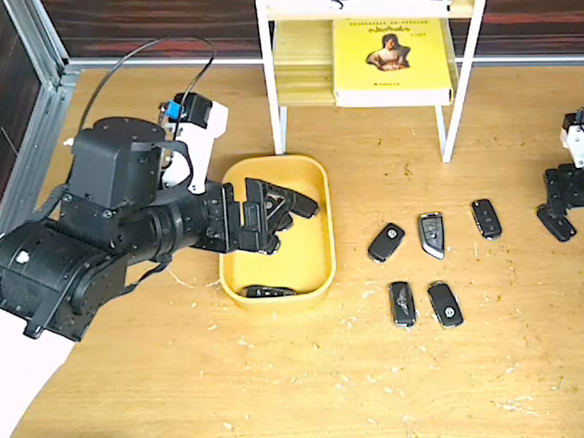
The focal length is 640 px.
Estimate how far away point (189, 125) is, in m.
0.59
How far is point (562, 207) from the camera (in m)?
0.90
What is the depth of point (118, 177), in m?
0.48
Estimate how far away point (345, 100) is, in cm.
95.0
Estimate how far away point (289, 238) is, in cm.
99.3
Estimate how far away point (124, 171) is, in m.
0.49
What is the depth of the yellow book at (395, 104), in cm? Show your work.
Physical size ≈ 17.1 cm
Opposite edges: (337, 106), (453, 103)
Size in the image = √((453 - 337)² + (106 - 103)²) = 116 px
Depth = focal length · physical size / size in the image = 640 · 17.1 / 116 = 94.3 cm
